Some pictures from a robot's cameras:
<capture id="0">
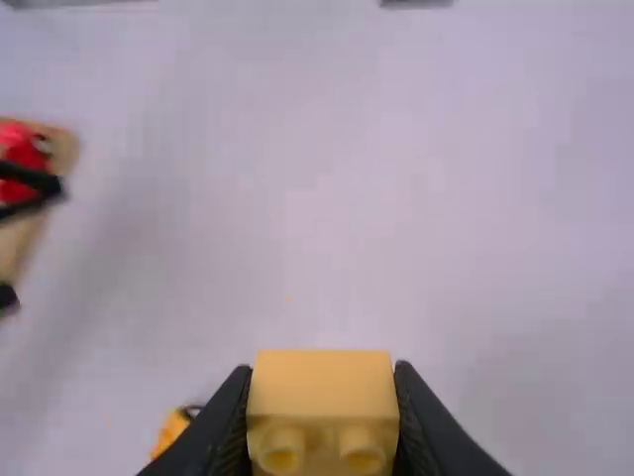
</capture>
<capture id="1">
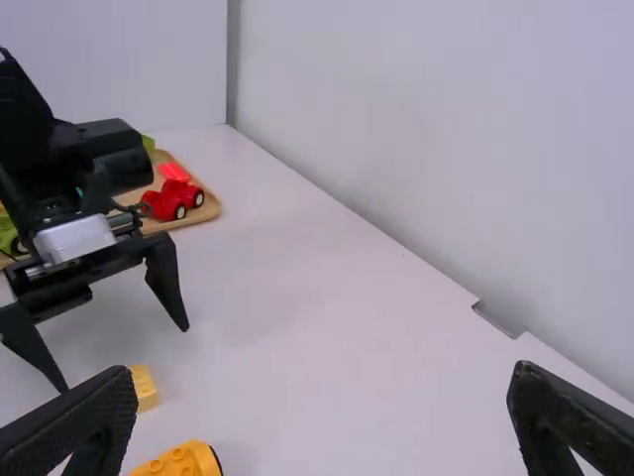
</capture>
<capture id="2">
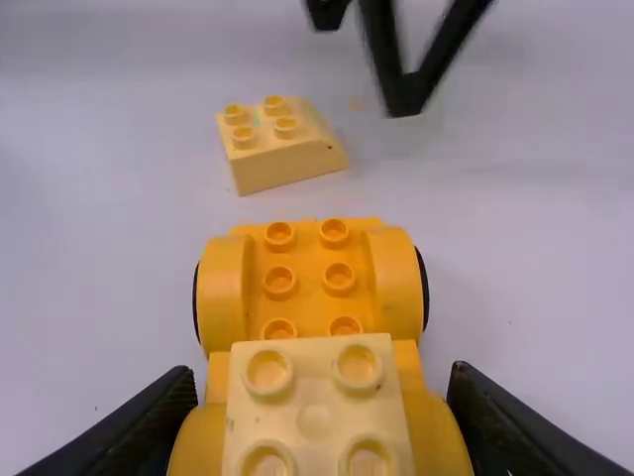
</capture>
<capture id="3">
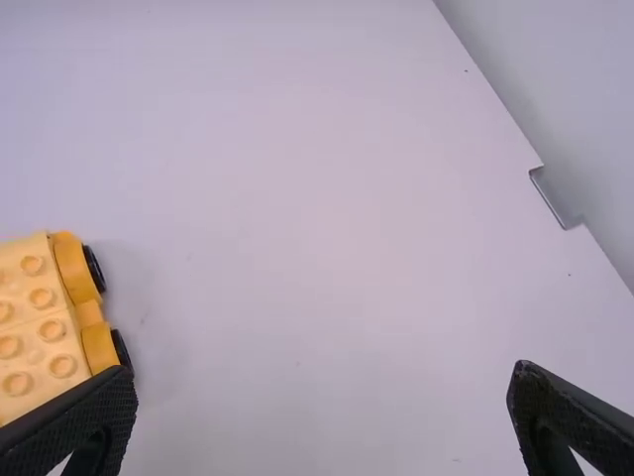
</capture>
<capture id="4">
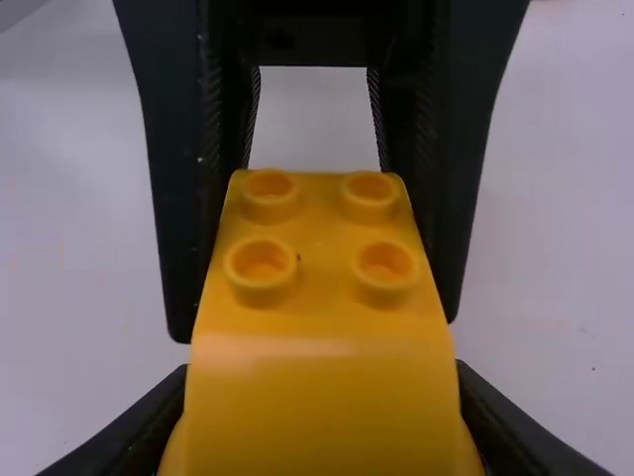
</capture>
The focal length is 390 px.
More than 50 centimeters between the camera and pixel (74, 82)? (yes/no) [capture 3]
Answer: no
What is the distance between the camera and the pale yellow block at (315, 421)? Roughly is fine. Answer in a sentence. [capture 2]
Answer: Looking through the camera, the pale yellow block at (315, 421) is about 7 centimeters away.
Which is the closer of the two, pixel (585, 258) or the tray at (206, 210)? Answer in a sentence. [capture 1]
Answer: Of the two, pixel (585, 258) and the tray at (206, 210), the one nearest the camera is pixel (585, 258).
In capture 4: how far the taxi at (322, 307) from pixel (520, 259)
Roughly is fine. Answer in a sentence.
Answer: The taxi at (322, 307) and pixel (520, 259) are 11 centimeters apart.
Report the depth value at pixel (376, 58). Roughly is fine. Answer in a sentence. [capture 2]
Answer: The distance between the lens and pixel (376, 58) is 12 centimeters.
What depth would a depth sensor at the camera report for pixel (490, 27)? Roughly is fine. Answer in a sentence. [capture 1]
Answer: From the lens, pixel (490, 27) is about 45 centimeters away.
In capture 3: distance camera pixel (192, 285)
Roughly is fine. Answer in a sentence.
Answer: Along the camera's viewing axis, pixel (192, 285) is 23 centimeters out.
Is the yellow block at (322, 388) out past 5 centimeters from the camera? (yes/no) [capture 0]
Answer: yes
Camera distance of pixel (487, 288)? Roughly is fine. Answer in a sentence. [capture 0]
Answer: From the lens, pixel (487, 288) is about 24 centimeters away.
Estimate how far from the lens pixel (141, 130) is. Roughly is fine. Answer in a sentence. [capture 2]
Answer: The estimated depth of pixel (141, 130) from the camera is 19 centimeters.
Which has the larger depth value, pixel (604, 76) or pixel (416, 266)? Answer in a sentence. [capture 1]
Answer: Of pixel (604, 76) and pixel (416, 266), the one sitting further away is pixel (416, 266).
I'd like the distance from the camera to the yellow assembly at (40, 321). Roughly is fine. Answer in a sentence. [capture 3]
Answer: The yellow assembly at (40, 321) appears at a camera distance of 16 centimeters.
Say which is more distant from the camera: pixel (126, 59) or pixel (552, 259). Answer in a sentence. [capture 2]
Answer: Of pixel (126, 59) and pixel (552, 259), the more distant from the viewpoint is pixel (126, 59).
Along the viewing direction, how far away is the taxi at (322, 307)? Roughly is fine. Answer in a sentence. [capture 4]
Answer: The taxi at (322, 307) has a depth from the camera of 5 centimeters.
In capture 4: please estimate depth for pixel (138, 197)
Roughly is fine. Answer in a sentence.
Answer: Pixel (138, 197) has a depth from the camera of 16 centimeters.
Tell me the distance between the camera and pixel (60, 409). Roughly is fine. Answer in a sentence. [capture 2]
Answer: The distance between the camera and pixel (60, 409) comes out to 11 centimeters.
